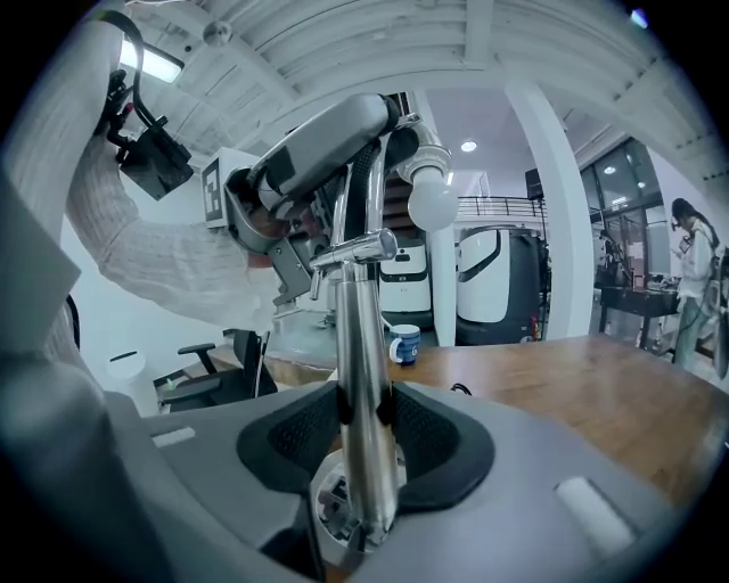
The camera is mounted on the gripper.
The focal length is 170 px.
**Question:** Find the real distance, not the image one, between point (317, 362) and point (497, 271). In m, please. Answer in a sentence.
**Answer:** The distance is about 1.67 metres.

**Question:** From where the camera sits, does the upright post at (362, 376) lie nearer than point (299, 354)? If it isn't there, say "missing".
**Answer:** Yes.

